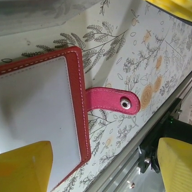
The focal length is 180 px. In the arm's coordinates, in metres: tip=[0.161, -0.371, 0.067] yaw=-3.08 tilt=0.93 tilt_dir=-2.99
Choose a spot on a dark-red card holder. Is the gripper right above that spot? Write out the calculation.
Dark-red card holder: pixel (23, 105)
Going straight down, the gripper lands at: (53, 121)
Error right in the image ~ -0.017 m
Error up in the image ~ 0.019 m
Image right, in the arm's axes = (cos(yaw), sin(yaw)) = (cos(-3.08), sin(-3.08)) = (-0.998, -0.062)
Image up, in the arm's axes = (-sin(yaw), cos(yaw)) = (0.062, -0.998)
Move = error right * image right + error up * image up = -0.017 * (-0.998, -0.062) + 0.019 * (0.062, -0.998) = (0.018, -0.018) m
Target = tip + move = (0.161, -0.371) + (0.018, -0.018) = (0.179, -0.389) m
Length of the move = sqrt(0.018**2 + (-0.018)**2) = 0.025 m
Lined up (within 0.02 m)? 0.025 >= 0.02, so no
